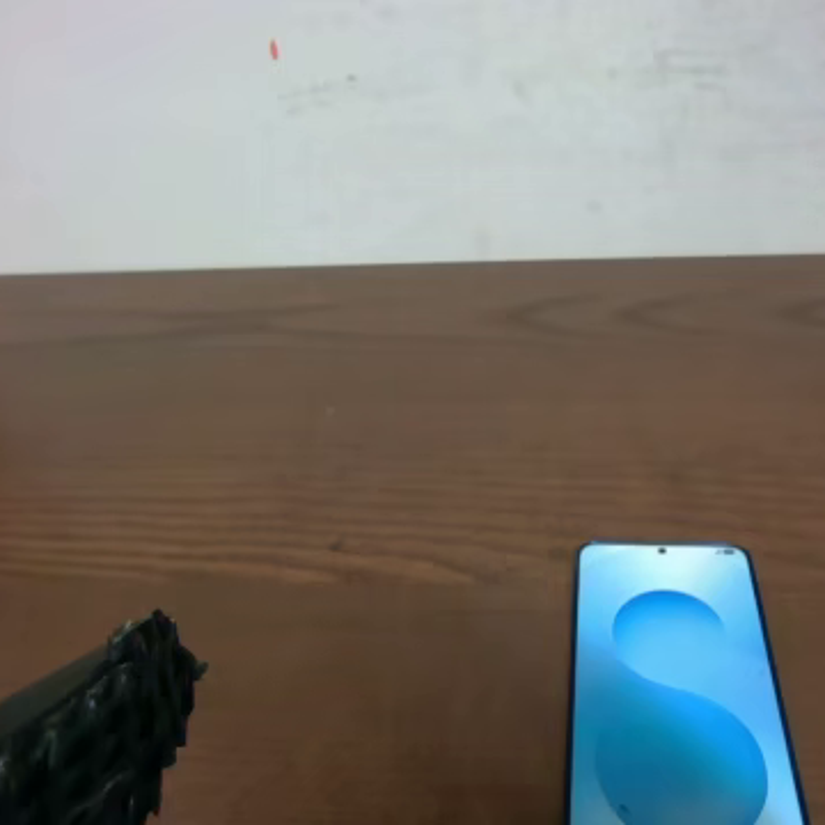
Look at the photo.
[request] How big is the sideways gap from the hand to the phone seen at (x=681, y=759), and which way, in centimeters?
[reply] Right: 5.7 centimeters
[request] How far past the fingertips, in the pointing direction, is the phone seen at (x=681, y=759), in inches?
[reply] Approx. 3.9 inches
